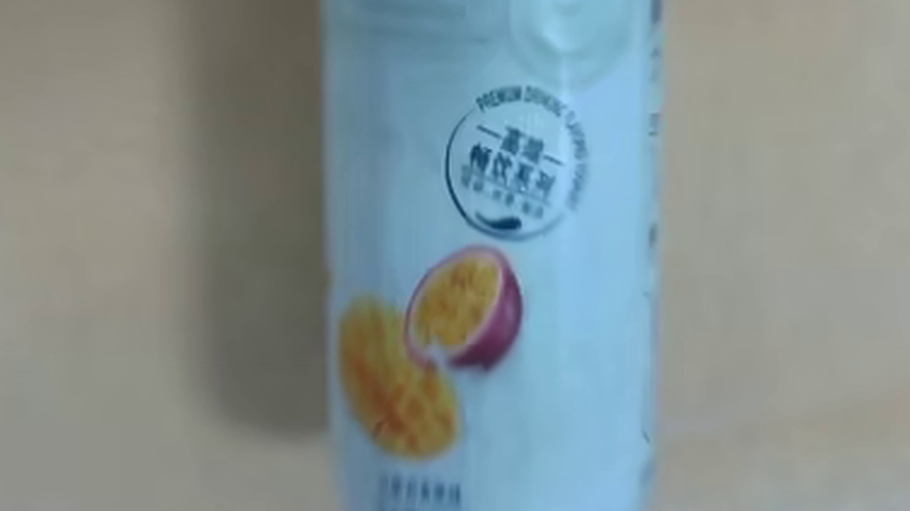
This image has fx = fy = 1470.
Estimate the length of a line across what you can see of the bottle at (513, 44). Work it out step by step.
Real span ≈ 4.5 cm
Opposite edges: (324, 44), (660, 44)
Span in the image = 660 - 324 = 336 px
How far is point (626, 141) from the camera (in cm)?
19.5
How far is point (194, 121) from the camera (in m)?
0.231
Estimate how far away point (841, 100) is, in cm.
24.1
